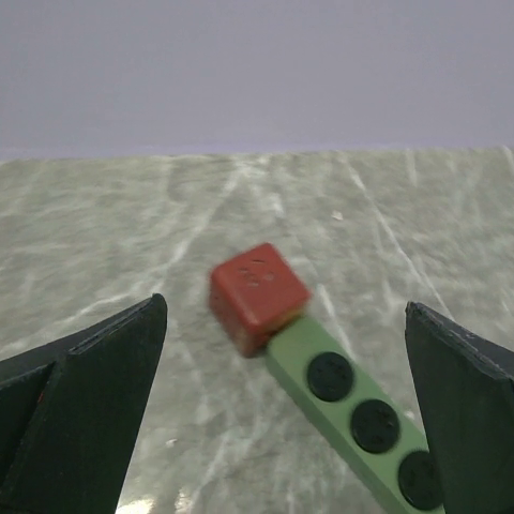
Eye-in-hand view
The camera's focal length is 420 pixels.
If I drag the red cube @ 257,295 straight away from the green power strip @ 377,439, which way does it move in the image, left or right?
left

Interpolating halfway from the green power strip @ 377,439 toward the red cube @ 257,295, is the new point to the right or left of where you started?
left

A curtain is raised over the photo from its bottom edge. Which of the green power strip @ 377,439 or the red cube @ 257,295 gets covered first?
the green power strip

